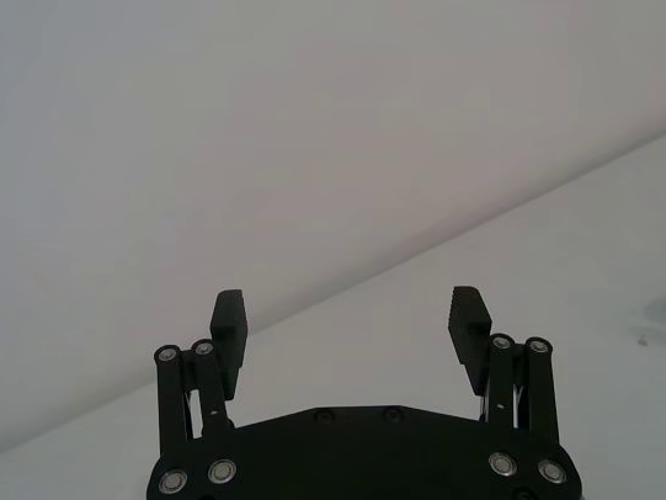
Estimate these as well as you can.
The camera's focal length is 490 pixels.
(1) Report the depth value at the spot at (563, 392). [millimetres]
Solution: Around 270 mm.
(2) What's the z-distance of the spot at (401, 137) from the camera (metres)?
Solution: 0.435 m, roughly.
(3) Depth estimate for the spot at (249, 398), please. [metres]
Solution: Close to 0.338 m.
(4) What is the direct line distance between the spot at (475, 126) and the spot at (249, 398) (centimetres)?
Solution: Approximately 32.1 cm.
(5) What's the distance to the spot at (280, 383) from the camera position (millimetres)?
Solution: 342 mm.
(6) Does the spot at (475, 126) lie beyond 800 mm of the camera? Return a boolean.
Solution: false
